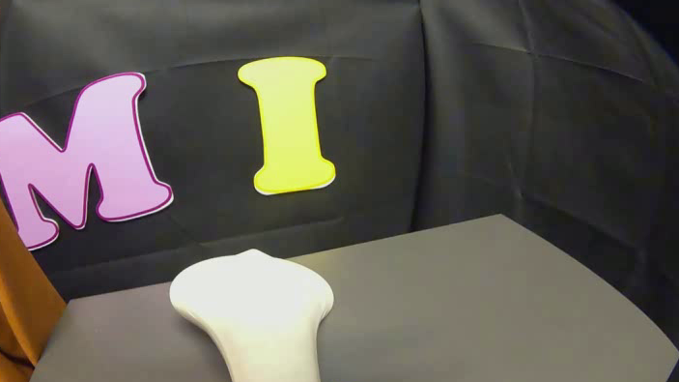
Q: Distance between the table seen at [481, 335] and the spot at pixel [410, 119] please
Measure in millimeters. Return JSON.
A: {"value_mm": 637}
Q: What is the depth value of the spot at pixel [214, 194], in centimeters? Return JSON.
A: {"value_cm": 59.6}
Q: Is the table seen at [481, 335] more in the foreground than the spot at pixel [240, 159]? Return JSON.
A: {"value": true}
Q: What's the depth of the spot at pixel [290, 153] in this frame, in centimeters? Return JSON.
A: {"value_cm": 63.5}
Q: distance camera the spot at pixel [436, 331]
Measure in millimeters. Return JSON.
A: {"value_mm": 170}
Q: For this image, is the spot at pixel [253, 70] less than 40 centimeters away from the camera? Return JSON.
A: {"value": false}
